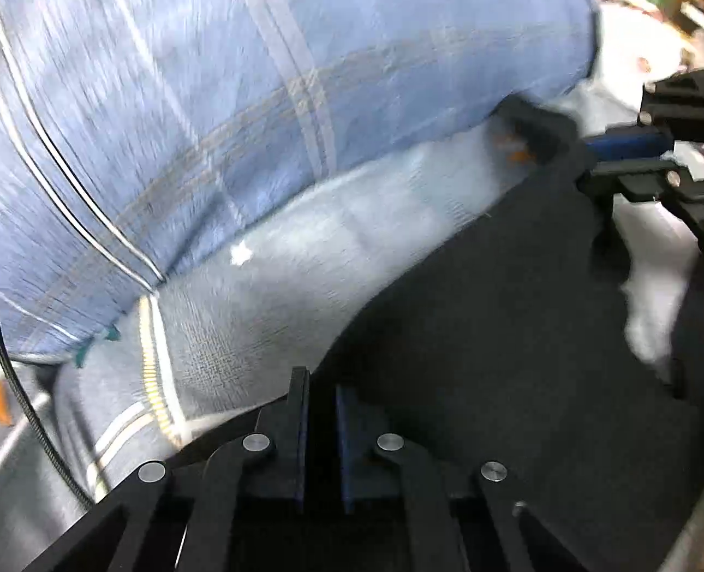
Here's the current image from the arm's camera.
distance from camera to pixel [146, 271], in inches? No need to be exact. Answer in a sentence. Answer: From the lens, pixel [146, 271] is about 8 inches away.
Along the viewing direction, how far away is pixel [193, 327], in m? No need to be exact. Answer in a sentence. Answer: The camera sees pixel [193, 327] at a depth of 0.18 metres.
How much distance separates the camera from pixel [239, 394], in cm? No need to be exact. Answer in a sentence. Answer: The z-distance from the camera to pixel [239, 394] is 16 centimetres.
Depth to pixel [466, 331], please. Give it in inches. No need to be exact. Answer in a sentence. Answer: The estimated depth of pixel [466, 331] from the camera is 5 inches.
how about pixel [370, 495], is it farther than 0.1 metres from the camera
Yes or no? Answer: No
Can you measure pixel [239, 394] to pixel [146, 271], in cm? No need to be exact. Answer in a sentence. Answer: The Euclidean distance from pixel [239, 394] to pixel [146, 271] measures 11 centimetres.
